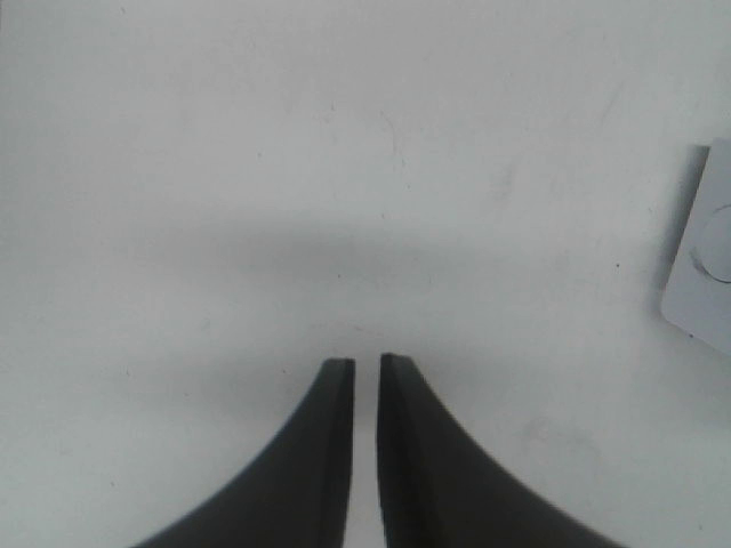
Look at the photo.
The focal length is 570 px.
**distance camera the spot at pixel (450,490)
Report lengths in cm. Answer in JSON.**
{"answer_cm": 7.1}

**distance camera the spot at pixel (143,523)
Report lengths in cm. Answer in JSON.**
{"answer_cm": 29.3}

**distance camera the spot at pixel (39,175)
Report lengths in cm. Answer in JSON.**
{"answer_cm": 23.7}

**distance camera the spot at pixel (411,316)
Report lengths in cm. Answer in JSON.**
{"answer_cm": 28.8}

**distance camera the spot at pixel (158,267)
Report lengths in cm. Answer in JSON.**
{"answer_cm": 25.7}

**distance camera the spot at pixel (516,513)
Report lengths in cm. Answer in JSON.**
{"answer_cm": 6.6}

